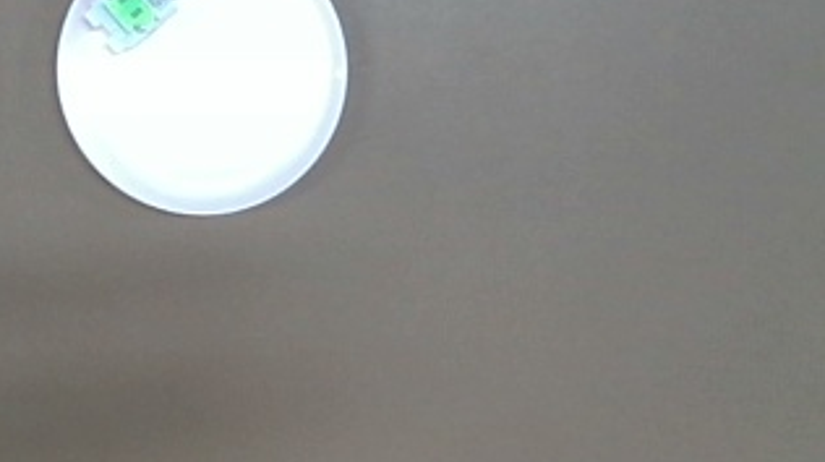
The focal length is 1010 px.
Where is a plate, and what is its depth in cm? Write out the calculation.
Location: (204, 118)
Edges: (58, 70), (345, 70)
Size in pixels = 345 - 58 = 287 px
Real size ~ 18.5 cm
Depth = focal length * real size / size in pixels = 1010 * 18.5 / 287 = 65.1 cm
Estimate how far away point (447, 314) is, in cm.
68.6
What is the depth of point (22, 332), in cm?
68.0
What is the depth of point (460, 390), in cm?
69.2
